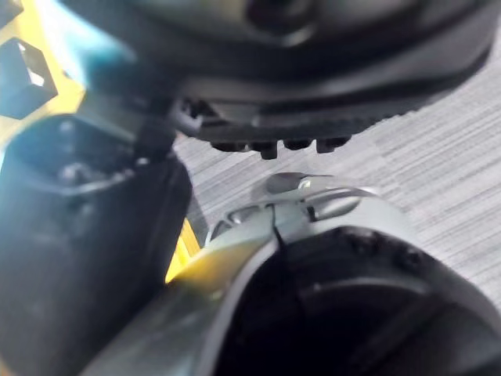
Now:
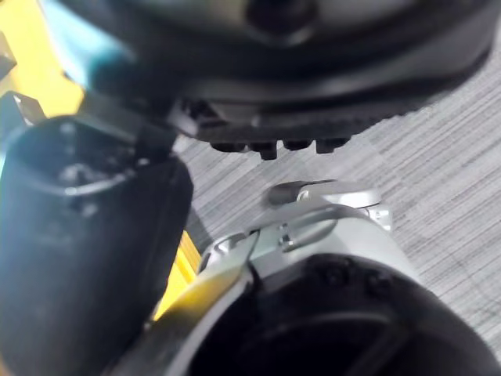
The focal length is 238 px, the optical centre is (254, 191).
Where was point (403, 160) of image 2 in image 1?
[404, 166]
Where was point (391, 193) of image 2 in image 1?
[388, 195]
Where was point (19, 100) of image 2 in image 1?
[21, 47]
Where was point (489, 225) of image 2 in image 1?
[477, 240]
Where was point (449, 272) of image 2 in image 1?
hidden
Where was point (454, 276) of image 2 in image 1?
hidden
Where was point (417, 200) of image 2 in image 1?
[411, 207]
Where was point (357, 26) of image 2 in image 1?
on the gripper
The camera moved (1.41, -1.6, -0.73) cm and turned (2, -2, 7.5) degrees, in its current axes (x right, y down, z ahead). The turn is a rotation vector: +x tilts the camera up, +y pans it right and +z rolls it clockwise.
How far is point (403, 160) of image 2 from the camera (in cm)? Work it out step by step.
Match in image 1: (404, 166)
Lens distortion: small
Corrected for the turn = (404, 166) rotated by (-2, 2, -7.5) degrees = (411, 154)
Disparity in x = 411 - 403 = 8 px, too small to triangulate
Estimated depth: about 61.6 cm
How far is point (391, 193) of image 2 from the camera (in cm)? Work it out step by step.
Match in image 1: (388, 195)
Lens distortion: small
Corrected for the turn = (388, 195) rotated by (-2, 2, -7.5) degrees = (399, 185)
Disparity in x = 399 - 391 = 8 px, too small to triangulate
Estimated depth: about 61.8 cm
